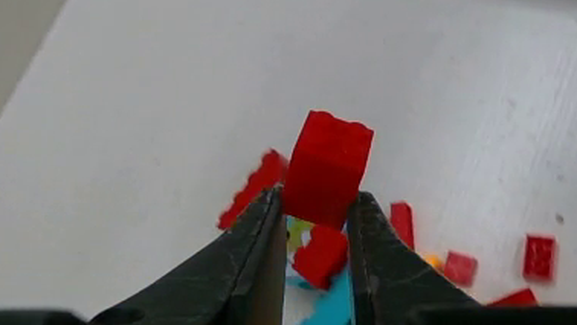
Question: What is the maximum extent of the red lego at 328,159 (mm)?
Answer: 23

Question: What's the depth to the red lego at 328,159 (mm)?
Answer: 127

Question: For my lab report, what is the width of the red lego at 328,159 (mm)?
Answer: 15

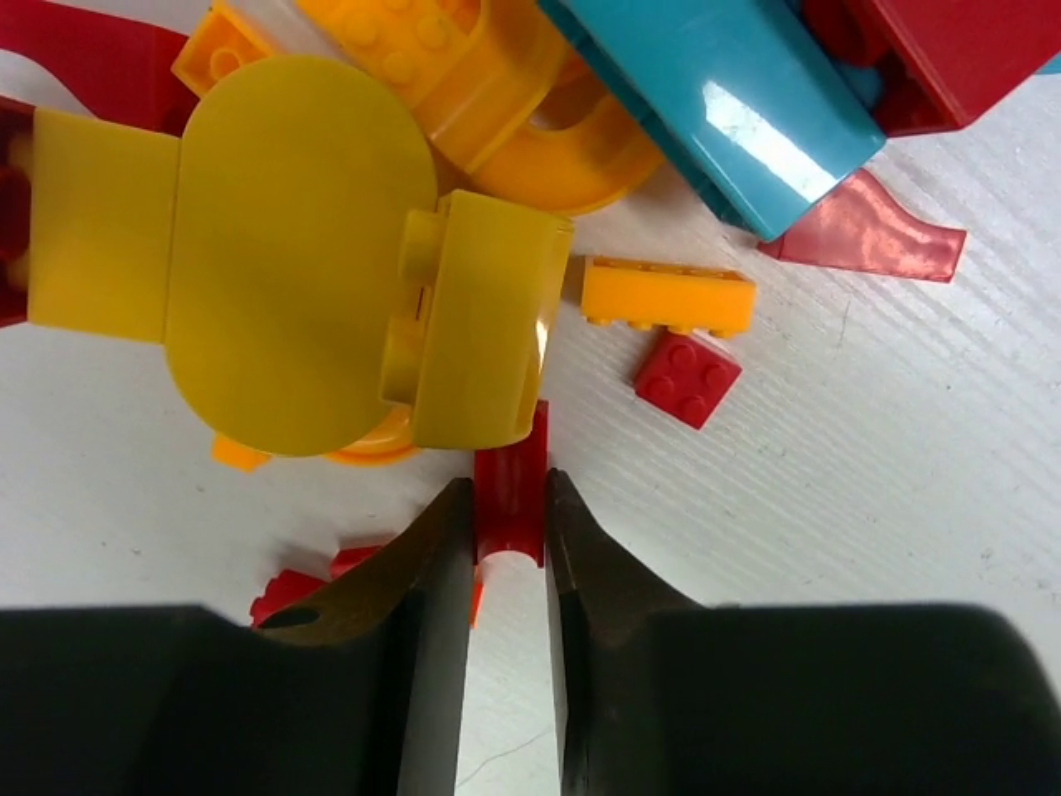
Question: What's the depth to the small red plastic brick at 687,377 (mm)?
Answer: 134

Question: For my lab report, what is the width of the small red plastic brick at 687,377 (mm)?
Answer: 17

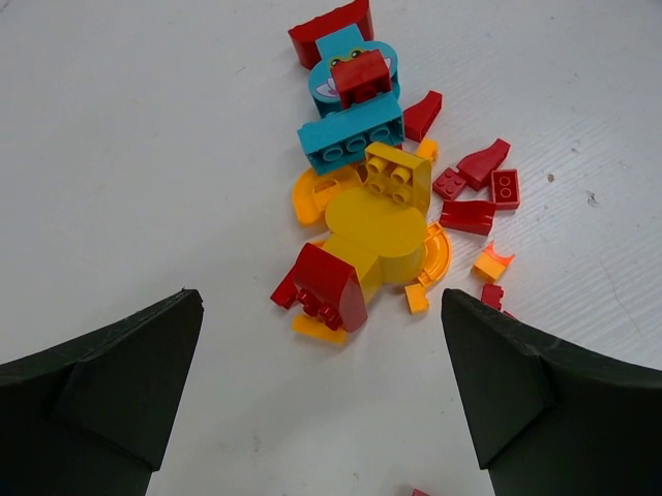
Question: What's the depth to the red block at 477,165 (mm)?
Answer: 255

